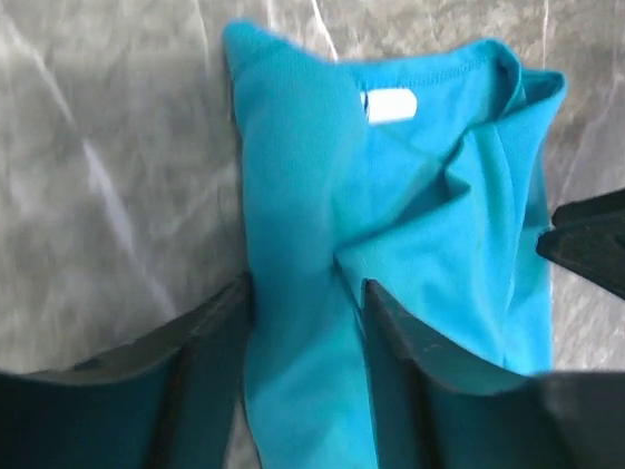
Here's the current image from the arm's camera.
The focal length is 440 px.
Please report the distance between the lens and the point at (162, 116).
1) 6 centimetres
2) 13 centimetres
2)
What distance is the point at (199, 18) from the camera at?
1) 14 centimetres
2) 7 centimetres
3) 28 centimetres
1)
Which is at less depth: the point at (577, 279) or the point at (311, 99)?
1) the point at (577, 279)
2) the point at (311, 99)
2)
How far away does the point at (287, 100) sit from the point where this was shot?
1) 14 centimetres
2) 147 centimetres
3) 31 centimetres
4) 67 centimetres
1)
The point at (163, 2) closer than 6 centimetres to the lens?
1) Yes
2) No
2)
Tell me the distance from the camera to the point at (45, 350).
1) 40 centimetres
2) 12 centimetres
3) 22 centimetres
2)
What's the 3D distance the point at (311, 99) to the point at (199, 18)?
1) 19 centimetres
2) 4 centimetres
3) 12 centimetres
4) 7 centimetres
2)
Estimate the true distance between the point at (163, 2) and the point at (45, 350).
1) 5 centimetres
2) 11 centimetres
2)
